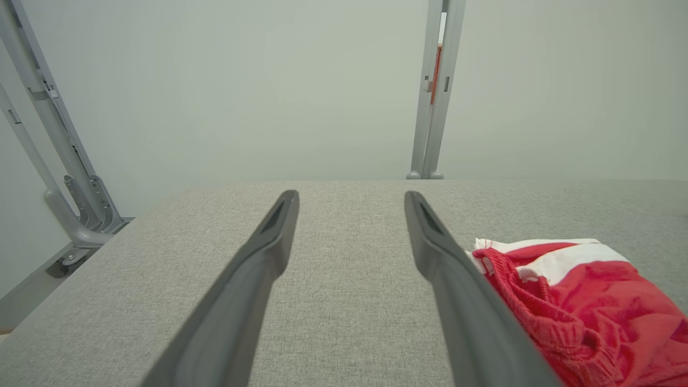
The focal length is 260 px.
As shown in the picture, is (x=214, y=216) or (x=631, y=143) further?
(x=631, y=143)

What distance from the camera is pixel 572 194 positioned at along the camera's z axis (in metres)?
0.401

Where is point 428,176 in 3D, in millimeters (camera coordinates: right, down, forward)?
(254, -23, 779)

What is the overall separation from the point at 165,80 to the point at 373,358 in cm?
77.7

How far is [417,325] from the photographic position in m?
0.218

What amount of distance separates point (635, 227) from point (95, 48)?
3.658ft

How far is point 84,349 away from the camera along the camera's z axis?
20.8 centimetres

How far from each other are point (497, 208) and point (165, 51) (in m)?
0.791

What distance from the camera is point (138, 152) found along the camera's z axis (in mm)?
762

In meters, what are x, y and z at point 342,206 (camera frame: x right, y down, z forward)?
(-0.001, 0.032, 0.376)

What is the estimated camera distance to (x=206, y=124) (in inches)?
28.23

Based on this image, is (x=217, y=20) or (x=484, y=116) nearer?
(x=217, y=20)

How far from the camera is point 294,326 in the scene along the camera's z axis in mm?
222

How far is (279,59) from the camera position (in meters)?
0.635

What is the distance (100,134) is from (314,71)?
653 millimetres

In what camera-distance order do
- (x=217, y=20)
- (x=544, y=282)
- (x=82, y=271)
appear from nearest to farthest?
(x=544, y=282), (x=82, y=271), (x=217, y=20)

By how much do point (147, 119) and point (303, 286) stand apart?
733mm

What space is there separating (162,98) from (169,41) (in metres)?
0.146

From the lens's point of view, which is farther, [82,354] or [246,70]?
[246,70]

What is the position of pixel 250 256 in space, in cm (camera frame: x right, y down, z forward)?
(-2.5, 2.0, 7.2)

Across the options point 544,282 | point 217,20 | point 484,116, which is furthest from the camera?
point 484,116

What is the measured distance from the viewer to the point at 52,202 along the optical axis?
69.9 centimetres

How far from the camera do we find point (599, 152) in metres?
0.724
